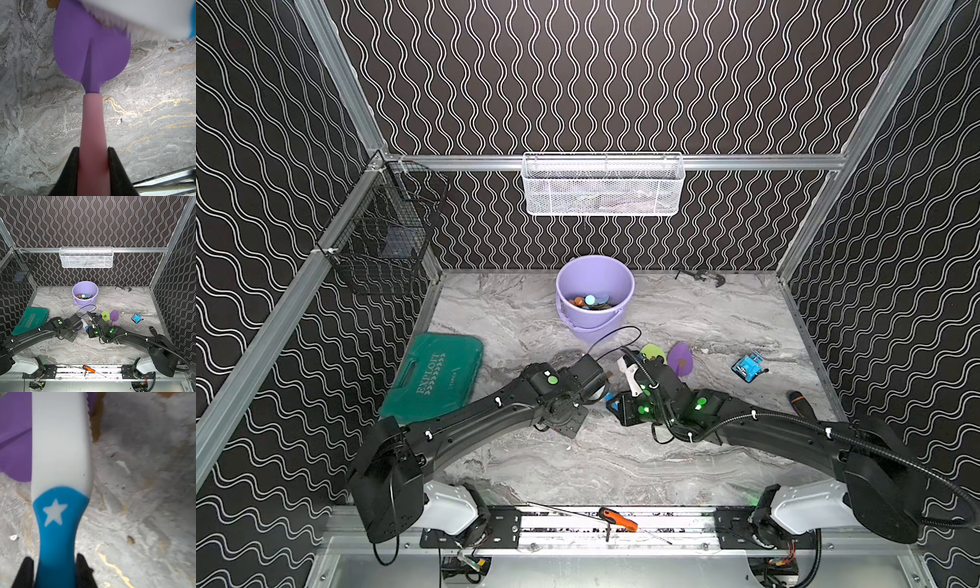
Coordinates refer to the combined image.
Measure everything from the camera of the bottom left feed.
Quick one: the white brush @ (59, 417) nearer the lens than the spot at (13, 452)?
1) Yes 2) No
1
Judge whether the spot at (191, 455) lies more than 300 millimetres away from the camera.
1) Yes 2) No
2
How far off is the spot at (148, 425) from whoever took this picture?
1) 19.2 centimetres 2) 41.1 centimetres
1
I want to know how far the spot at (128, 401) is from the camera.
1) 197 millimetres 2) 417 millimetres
1
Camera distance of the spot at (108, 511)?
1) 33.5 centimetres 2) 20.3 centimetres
2
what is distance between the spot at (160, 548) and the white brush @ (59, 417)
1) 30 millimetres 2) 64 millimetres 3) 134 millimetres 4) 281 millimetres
3
